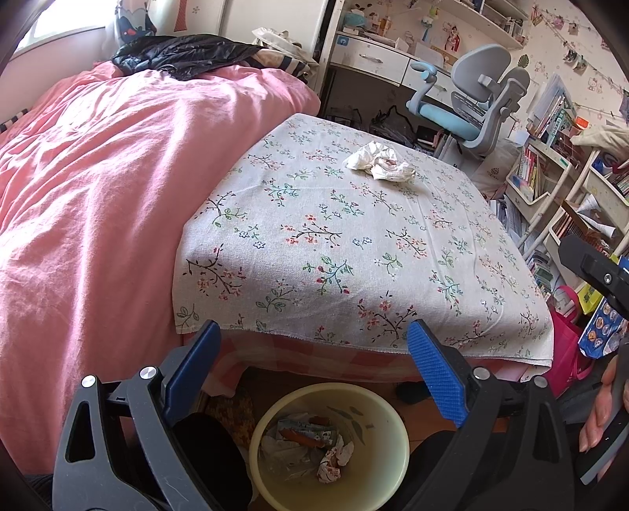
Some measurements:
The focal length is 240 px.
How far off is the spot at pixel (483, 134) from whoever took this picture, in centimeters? It's about 66.4 centimeters away.
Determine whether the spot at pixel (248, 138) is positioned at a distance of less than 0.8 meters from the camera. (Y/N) Y
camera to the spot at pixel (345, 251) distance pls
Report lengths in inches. The spot at pixel (345, 251) sits about 8.7 inches away.
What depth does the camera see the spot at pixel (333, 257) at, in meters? 0.210 meters.
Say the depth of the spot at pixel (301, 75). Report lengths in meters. 0.866 meters.
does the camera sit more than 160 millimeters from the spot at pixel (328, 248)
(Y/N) Y
